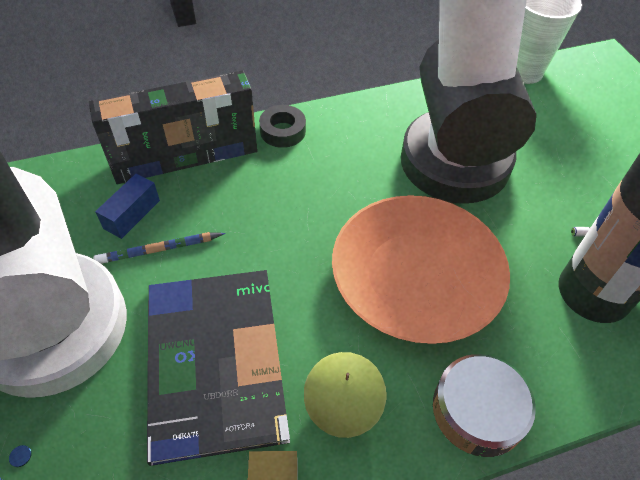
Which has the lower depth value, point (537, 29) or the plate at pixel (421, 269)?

The plate at pixel (421, 269).

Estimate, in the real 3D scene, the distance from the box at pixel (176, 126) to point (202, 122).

2.9 cm.

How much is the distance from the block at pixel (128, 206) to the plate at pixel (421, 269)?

32.5 cm.

